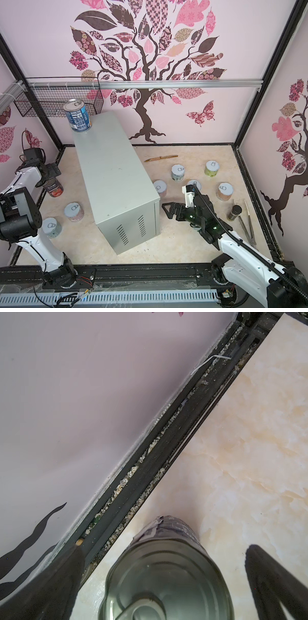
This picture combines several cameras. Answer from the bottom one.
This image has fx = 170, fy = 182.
which way in the cam pic up or down so the jaws face the tall dark can at x=169, y=578
Down

